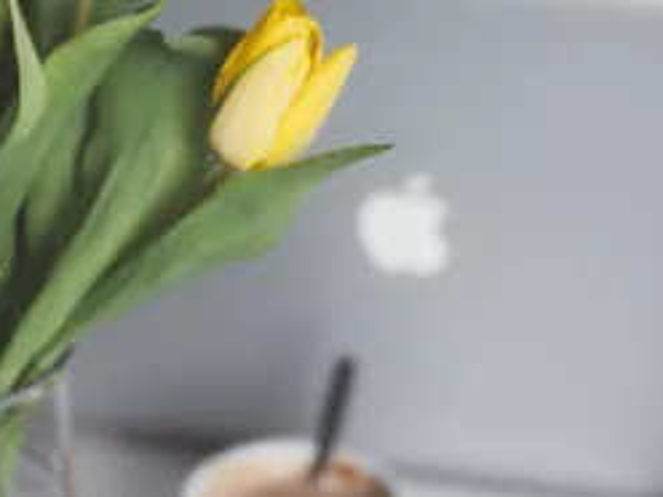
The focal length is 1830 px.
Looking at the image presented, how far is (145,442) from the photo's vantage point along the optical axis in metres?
1.05

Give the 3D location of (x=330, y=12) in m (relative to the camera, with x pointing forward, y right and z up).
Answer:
(0.88, 0.00, 0.11)

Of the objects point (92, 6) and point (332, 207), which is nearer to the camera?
point (92, 6)

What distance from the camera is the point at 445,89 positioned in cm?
88

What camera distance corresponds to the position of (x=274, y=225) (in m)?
0.70

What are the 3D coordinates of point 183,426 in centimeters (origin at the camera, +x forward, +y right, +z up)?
(103, -8, -10)

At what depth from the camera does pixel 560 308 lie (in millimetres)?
922

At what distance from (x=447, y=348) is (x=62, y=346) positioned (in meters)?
0.30

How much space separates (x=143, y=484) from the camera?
1020 millimetres

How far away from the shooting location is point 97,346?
102 centimetres

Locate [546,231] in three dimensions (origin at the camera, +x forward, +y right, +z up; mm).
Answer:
(905, 106, 9)

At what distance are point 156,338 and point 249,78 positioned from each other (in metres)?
0.41

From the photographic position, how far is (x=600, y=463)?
38.5 inches

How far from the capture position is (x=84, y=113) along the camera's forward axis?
691 mm

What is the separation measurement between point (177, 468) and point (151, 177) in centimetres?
38

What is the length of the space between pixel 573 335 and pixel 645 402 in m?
0.06

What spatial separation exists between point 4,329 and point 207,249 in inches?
3.3

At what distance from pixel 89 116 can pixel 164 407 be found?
0.36 meters

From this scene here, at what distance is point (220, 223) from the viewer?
0.69m

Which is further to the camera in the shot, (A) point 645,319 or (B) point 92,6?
(A) point 645,319

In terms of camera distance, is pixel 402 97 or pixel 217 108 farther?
pixel 402 97
